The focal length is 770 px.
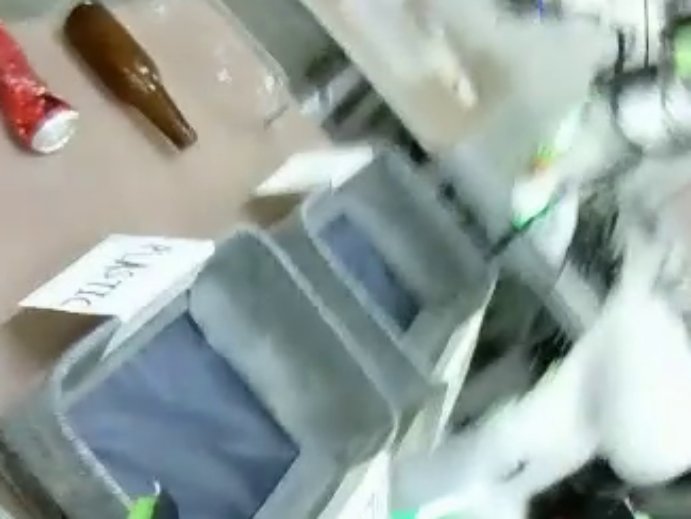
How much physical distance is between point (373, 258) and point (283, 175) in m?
0.171

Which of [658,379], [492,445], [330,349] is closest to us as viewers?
[330,349]

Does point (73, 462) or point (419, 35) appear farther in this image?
point (419, 35)

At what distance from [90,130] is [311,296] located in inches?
11.07

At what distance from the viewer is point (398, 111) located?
184.4 centimetres

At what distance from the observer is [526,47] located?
3.206 m

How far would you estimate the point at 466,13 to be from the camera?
335.1 cm

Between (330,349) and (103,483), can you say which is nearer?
(103,483)

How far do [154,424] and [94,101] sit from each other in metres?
0.357

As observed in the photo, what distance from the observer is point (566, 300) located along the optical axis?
6.584ft

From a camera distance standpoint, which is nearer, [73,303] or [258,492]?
[73,303]

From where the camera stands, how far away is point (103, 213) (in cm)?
67.4

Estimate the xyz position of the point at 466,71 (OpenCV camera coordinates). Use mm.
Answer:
(394, -619, 2457)

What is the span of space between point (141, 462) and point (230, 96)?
0.541m

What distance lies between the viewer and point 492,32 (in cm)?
323.8

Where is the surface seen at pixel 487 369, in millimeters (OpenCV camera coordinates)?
(395, 299, 2090)

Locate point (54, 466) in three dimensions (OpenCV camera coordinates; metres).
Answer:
(-0.175, 0.122, 0.427)

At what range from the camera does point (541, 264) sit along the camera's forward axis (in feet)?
6.489

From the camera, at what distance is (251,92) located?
0.991 meters

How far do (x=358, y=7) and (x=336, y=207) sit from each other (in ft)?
4.076

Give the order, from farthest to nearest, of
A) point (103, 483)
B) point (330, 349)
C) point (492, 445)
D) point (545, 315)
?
point (545, 315) > point (492, 445) > point (330, 349) > point (103, 483)

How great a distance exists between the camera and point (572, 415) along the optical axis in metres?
0.848

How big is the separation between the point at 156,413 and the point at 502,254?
1502mm
